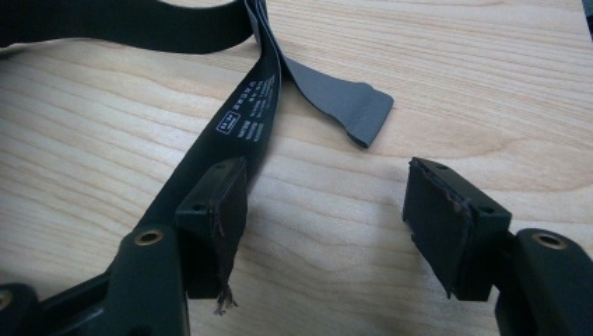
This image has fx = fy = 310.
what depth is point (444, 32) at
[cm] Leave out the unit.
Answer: 15.9
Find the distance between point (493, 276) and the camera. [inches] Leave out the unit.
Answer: 2.7
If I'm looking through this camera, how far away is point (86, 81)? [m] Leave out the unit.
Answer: 0.142
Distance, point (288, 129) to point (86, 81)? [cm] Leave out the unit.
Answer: 10.0
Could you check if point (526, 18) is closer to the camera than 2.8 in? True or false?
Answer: False
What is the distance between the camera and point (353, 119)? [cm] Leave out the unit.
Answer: 12.3
